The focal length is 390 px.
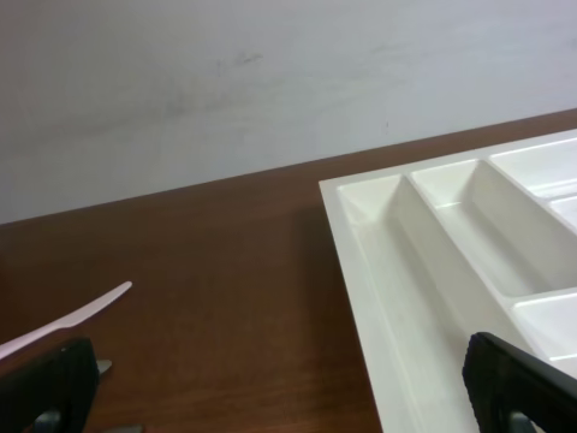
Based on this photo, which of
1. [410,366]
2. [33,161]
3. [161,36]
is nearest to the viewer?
[410,366]

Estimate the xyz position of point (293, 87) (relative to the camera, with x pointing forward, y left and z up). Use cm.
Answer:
(56.3, -0.8, 18.6)

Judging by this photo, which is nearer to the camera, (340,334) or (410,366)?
(410,366)

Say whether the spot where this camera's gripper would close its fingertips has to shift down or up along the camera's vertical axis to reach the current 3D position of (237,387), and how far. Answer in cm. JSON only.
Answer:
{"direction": "down", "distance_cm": 9.3}

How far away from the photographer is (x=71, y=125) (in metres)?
0.58

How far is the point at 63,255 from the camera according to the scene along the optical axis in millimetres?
520

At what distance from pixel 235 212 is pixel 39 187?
355mm

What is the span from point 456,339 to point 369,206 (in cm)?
17.7

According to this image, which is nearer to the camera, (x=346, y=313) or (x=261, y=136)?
(x=346, y=313)

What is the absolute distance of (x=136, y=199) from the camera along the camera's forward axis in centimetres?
63.5

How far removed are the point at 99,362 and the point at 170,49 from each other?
0.41 meters

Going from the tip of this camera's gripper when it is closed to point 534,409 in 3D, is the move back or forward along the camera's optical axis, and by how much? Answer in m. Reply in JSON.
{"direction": "back", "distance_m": 0.024}

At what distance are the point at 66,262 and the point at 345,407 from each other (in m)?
0.41

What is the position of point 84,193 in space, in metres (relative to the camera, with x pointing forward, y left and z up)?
(0.636, 0.335, 0.039)

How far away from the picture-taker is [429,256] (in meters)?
0.35

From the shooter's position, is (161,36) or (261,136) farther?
(261,136)

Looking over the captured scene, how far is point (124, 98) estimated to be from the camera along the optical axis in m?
0.56

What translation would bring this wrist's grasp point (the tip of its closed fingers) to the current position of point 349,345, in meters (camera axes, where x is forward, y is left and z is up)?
(0.204, -0.048, -0.065)

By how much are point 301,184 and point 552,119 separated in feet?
1.24

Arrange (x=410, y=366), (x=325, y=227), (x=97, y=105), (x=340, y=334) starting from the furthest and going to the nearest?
(x=97, y=105) → (x=325, y=227) → (x=340, y=334) → (x=410, y=366)

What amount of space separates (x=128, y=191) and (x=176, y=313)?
0.33 metres

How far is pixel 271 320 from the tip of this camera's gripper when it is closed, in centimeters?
25.1

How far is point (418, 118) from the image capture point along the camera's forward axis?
23.16 inches

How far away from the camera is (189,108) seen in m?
0.57

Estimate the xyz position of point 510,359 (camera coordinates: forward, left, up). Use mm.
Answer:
(78, -45, -29)

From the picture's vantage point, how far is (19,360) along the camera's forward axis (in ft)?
1.18

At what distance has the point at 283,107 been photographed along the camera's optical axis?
577 millimetres
